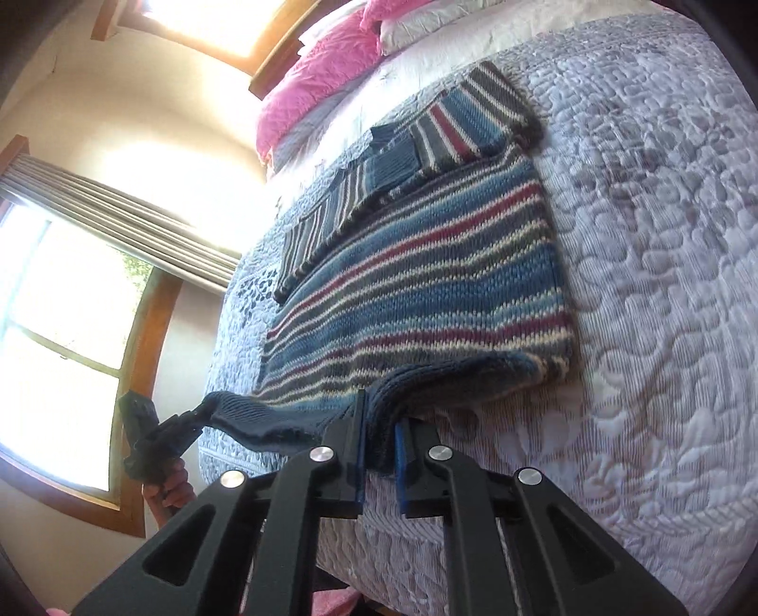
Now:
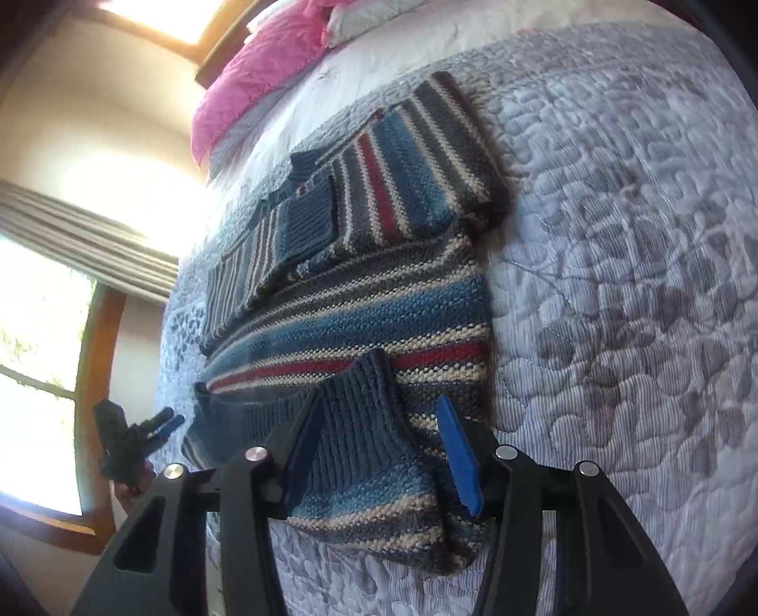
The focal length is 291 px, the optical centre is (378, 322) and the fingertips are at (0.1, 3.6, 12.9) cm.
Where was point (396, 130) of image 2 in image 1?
[459, 99]
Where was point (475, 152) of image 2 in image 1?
[516, 103]
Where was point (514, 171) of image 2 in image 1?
[542, 115]
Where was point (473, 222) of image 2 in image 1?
[520, 140]
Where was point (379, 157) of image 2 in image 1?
[449, 117]
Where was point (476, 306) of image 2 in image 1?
[530, 172]
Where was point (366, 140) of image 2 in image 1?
[437, 109]
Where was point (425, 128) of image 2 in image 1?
[480, 96]
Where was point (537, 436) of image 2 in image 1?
[587, 225]
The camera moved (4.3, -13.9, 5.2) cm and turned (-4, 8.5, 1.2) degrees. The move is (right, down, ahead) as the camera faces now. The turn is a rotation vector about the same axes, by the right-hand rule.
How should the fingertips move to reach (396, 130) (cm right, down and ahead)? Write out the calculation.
In image 1: (459, 99)
Lens distortion: too large to triangulate
Estimated depth ≈ 24.1 cm
Right of the camera ≈ 1.8 cm
Down from the camera ≈ -18.9 cm
Offset = (right, down, depth) - fingertips = (1.8, -18.9, 24.1) - (0.1, 3.6, 12.9) = (1.7, -22.5, 11.2) cm
Between the fingers? no
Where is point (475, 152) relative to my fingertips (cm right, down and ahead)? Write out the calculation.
In image 1: (516, 103)
Lens distortion: too large to triangulate
Estimated depth ≈ 17.9 cm
Right of the camera ≈ 7.2 cm
Down from the camera ≈ -12.5 cm
Offset = (right, down, depth) - fingertips = (7.2, -12.5, 17.9) - (0.1, 3.6, 12.9) = (7.1, -16.1, 5.0) cm
Between the fingers? no
